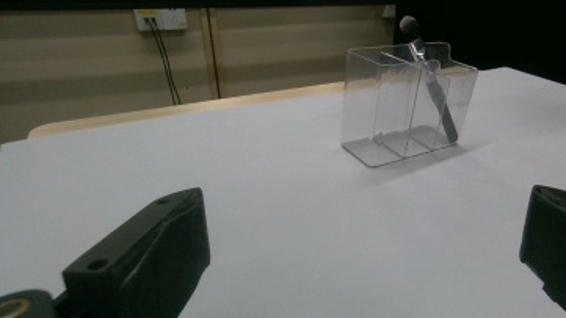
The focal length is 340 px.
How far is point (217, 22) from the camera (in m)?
1.366
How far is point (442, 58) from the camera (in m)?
0.365
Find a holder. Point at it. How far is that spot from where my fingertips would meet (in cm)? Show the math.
Where the fingertips would meet: at (360, 201), depth ≈ 11.4 cm
Holder: at (406, 104), depth ≈ 31.2 cm
Ahead = object depth - fingertip depth = 31.2 - 11.4 = 19.8 cm
Right of the fingertips ≈ 5.9 cm
Down from the fingertips ≈ -7.6 cm
Distance = sqrt(ahead^2 + right^2 + down^2) = sqrt(19.8^2 + 5.9^2 + (-7.6)^2) = 22.0 cm
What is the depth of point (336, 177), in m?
0.317
